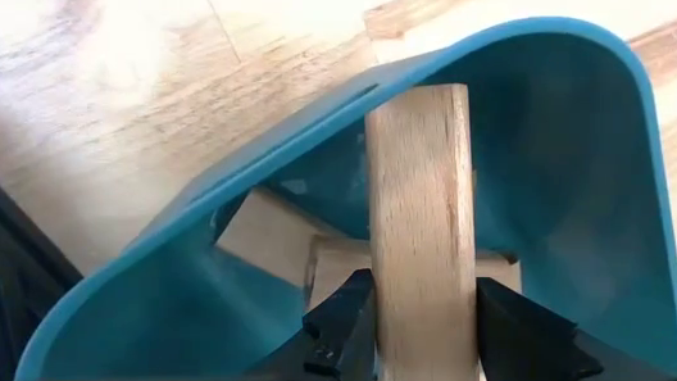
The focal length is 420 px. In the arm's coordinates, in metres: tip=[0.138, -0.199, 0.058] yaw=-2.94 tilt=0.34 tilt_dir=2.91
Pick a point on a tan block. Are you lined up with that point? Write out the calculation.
Tan block: pixel (421, 234)
Spot straight below the gripper: (426, 297)
Offset right in the picture ≈ -0.005 m
Offset up in the picture ≈ 0.022 m
Picture right, in the arm's axes = (cos(yaw), sin(yaw)) = (cos(-2.94), sin(-2.94)) = (-0.980, -0.200)
Picture up, in the arm's axes = (-sin(yaw), cos(yaw)) = (0.200, -0.980)
Move = offset right × picture right + offset up × picture up = -0.005 × (-0.980, -0.200) + 0.022 × (0.200, -0.980) = (0.009, -0.021) m
Goal = tip + move = (0.138, -0.199) + (0.009, -0.021) = (0.147, -0.220) m
Length of the move = √(0.009² + (-0.021)²) = 0.023 m
Lined up (within 0.02 m)? 0.023 ≥ 0.02, so no
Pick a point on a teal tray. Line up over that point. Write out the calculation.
Teal tray: pixel (590, 182)
Spot straight below the gripper: (426, 297)
Offset right in the picture ≈ 0.052 m
Offset up in the picture ≈ 0.023 m
Picture right, in the arm's axes = (cos(yaw), sin(yaw)) = (cos(-2.94), sin(-2.94)) = (-0.980, -0.200)
Picture up, in the arm's axes = (-sin(yaw), cos(yaw)) = (0.200, -0.980)
Move = offset right × picture right + offset up × picture up = 0.052 × (-0.980, -0.200) + 0.023 × (0.200, -0.980) = (-0.046, -0.033) m
Goal = tip + move = (0.138, -0.199) + (-0.046, -0.033) = (0.092, -0.232) m
Length of the move = √((-0.046)² + (-0.033)²) = 0.057 m
Lined up already (within 0.02 m)? 0.057 ≥ 0.02, so no
